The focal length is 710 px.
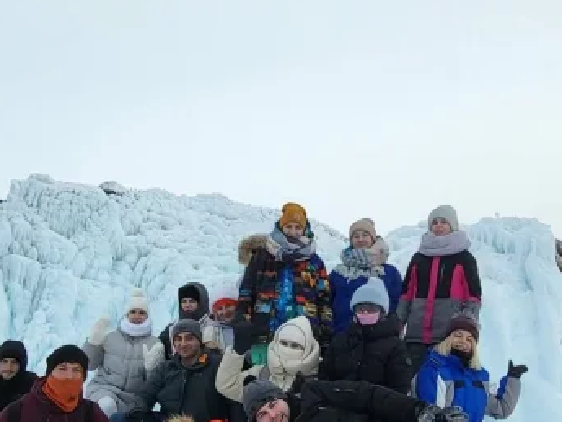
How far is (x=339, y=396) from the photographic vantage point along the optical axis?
11.4 feet

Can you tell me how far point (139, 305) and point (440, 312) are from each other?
7.78ft

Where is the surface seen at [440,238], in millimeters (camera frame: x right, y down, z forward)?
(1263, 223, 5552)

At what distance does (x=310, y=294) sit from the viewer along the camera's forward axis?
5.28 m

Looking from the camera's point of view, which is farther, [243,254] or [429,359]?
[243,254]

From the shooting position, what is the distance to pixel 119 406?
5364mm

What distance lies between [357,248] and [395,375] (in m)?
1.41

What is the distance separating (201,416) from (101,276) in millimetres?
12065

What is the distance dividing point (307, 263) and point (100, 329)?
1.77 m

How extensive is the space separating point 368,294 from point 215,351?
4.96ft

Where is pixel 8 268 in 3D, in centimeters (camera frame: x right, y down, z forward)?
(-611, 134, 1657)

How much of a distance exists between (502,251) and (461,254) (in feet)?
20.2

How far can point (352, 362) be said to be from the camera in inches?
168

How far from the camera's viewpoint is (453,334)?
446cm

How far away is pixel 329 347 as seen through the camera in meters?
4.37

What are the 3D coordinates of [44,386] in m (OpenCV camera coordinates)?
(-1.34, 1.01, 4.09)

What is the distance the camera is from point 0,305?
15612mm

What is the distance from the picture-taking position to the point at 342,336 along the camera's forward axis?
14.4 feet

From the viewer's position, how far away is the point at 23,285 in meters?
16.4
